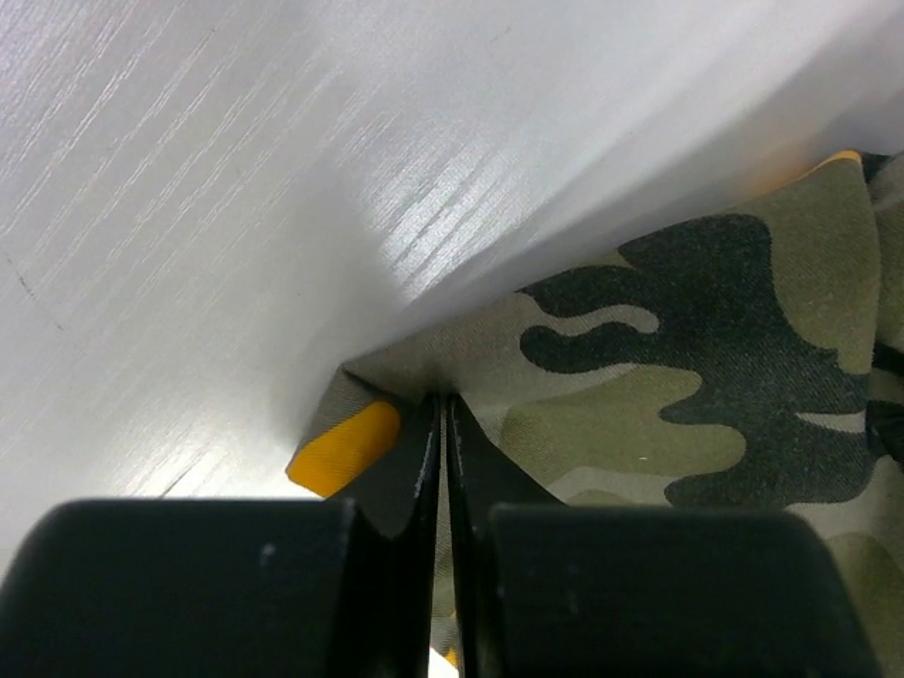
Q: What's the distance from my viewpoint to the cloth @ column 678, row 367? A rough figure will do. Not visible? Then just say None.
A: About 13 centimetres.
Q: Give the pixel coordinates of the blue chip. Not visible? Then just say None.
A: None
